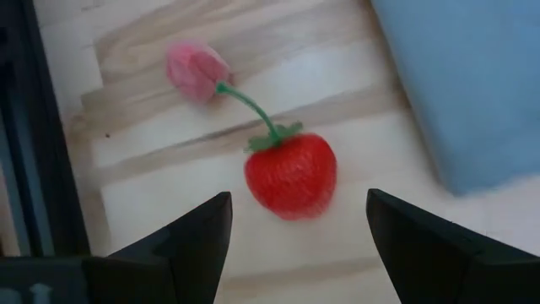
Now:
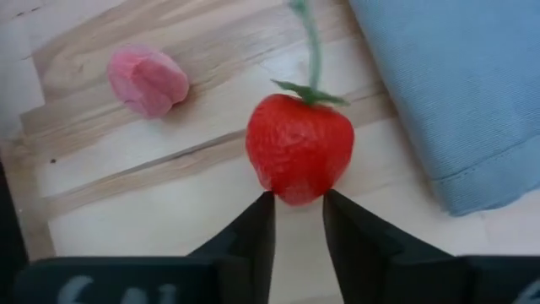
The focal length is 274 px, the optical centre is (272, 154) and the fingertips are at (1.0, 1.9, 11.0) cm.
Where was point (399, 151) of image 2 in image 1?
[411, 140]
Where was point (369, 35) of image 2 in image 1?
[390, 38]
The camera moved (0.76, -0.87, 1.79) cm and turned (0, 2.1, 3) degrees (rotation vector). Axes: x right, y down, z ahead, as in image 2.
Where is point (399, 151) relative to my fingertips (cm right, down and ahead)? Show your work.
Same point in image 1: (411, 140)
Lens distortion: small
With the camera's turn undone = (411, 140) rotated by (0, -2.1, -3) degrees = (398, 133)
Parallax in y = 133 − 151 = -18 px
Pixels from centre = 133 − 154 = -21 px
Depth = (focal length × move down − pixels from centre × move ahead) ÷ parallax = (274 × (-0.87) − (-21) × 1.79) ÷ (-18) = (-238.38 − (-37.59)) ÷ (-18) = -200.79 ÷ (-18) = 11.2 cm
Right of the camera = (x − centre x) × depth ÷ focal length = (399 − 272) × 11.2 ÷ 274 = 5.2 cm
Down from the camera = (y − centre y) × depth ÷ focal length = (151 − 154) × 11.2 ÷ 274 = -0.1 cm
Offset = (right, down, depth) − fingertips = (5.2, -0.1, 11.2) − (1.0, 1.9, 11.0) = (4.2, -2.0, 0.2) cm
If I closed now, would that point be between the fingertips? no
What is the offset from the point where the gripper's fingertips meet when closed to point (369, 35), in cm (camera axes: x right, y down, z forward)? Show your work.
Same point in image 1: (390, 38)
Lens distortion: small
With the camera's turn undone = (390, 38) rotated by (0, -2.1, -3) degrees = (372, 34)
Parallax in x = 372 − 369 = 3 px, too small to triangulate
Estimated depth ≈ 10.7 cm
Right of the camera = (x − centre x) × depth ÷ focal length = (369 − 272) × 10.7 ÷ 274 = 3.8 cm
Down from the camera = (y − centre y) × depth ÷ focal length = (35 − 154) × 10.7 ÷ 274 = -4.6 cm
Offset = (right, down, depth) − fingertips = (3.8, -4.6, 10.7) − (1.0, 1.9, 11.0) = (2.8, -6.5, -0.3) cm
If I closed now, would that point be between the fingertips? no
